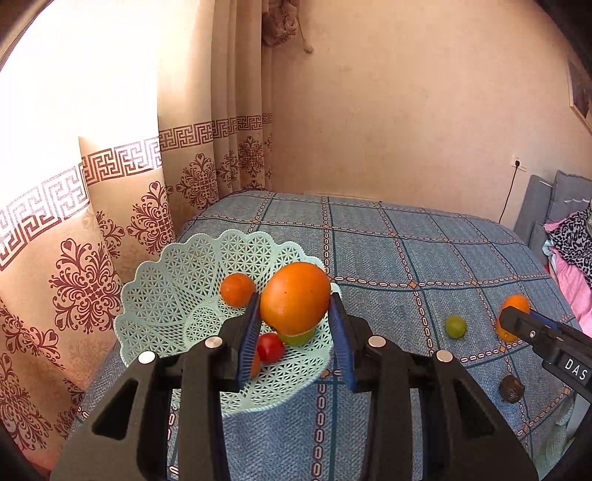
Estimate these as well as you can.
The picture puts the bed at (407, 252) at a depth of 0.347 m.
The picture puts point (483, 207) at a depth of 1.021 m.
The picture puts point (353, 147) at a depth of 1.000 m.
